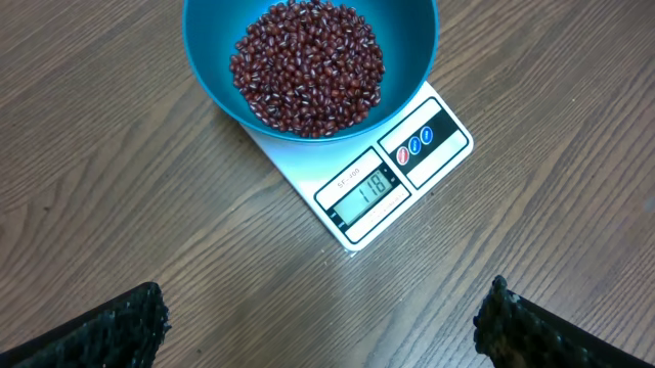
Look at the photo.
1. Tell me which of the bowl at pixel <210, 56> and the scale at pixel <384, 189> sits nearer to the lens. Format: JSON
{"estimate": "bowl"}
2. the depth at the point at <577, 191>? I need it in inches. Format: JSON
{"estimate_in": 12.3}
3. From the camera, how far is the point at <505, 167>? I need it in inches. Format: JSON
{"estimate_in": 12.3}
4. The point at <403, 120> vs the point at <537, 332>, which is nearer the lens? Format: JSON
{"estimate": "point at <537, 332>"}
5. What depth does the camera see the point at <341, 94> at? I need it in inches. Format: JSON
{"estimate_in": 10.1}
